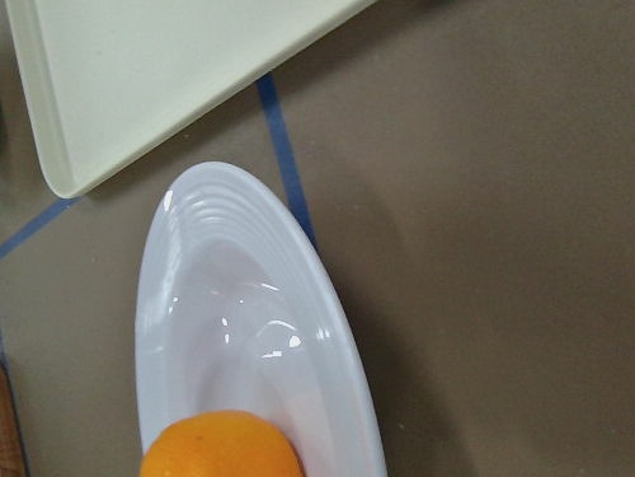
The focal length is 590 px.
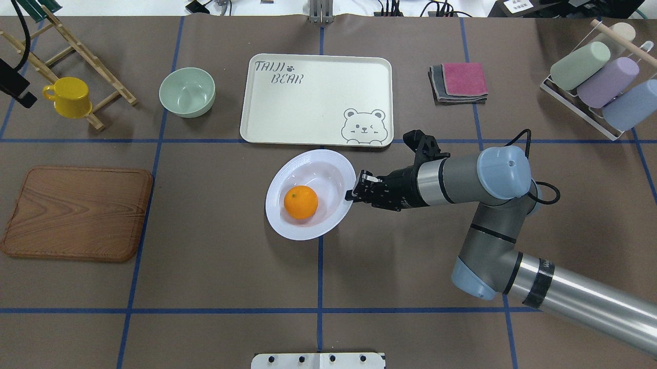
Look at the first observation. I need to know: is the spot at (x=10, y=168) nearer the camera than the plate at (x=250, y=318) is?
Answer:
no
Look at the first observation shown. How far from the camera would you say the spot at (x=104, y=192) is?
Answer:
365 millimeters
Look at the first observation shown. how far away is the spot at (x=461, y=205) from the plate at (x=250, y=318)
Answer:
103 millimeters
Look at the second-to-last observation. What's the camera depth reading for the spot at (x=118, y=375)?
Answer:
377 millimeters
